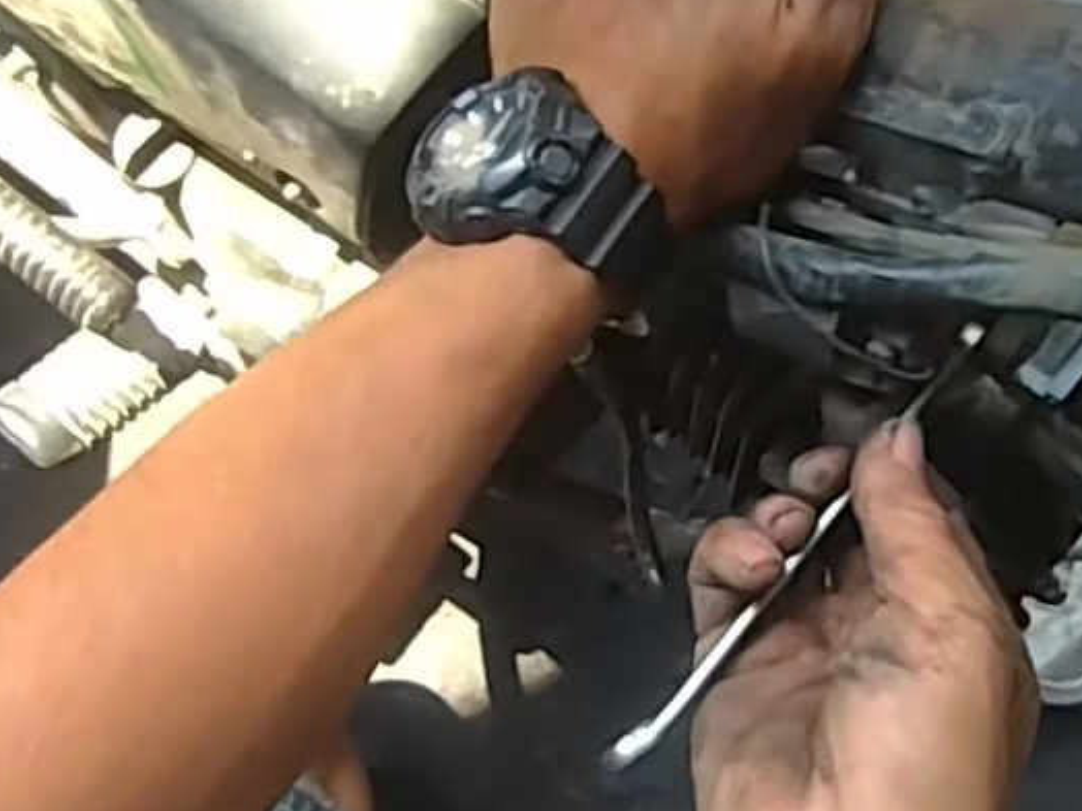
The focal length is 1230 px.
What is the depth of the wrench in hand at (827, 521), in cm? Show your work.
Edges: (984, 330), (611, 772)
Actual size ≈ 15.3 cm
Size in the image = √((984 - 611)² + (772 - 330)²) = 578 px
Distance from the camera = focal length × actual size / size in the image = 1230 × 15.3 / 578 = 32.6 cm
